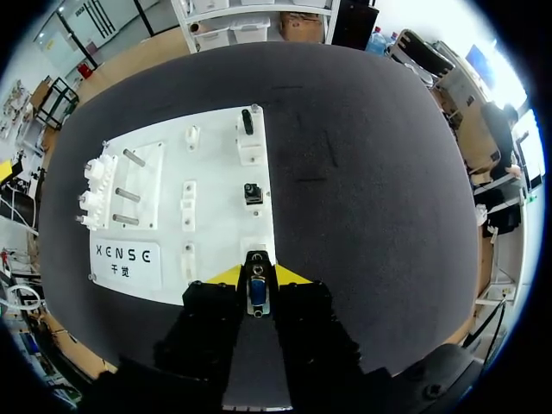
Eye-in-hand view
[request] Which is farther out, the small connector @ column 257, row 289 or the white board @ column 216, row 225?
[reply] The white board
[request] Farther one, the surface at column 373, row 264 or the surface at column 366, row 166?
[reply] The surface at column 366, row 166
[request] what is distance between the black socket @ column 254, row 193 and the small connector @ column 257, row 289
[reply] 9.4 cm
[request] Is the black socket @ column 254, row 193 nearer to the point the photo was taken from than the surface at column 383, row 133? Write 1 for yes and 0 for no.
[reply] 1
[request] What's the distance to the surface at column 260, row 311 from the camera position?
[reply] 9.6 cm
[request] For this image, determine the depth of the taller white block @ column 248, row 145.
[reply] 19.2 cm
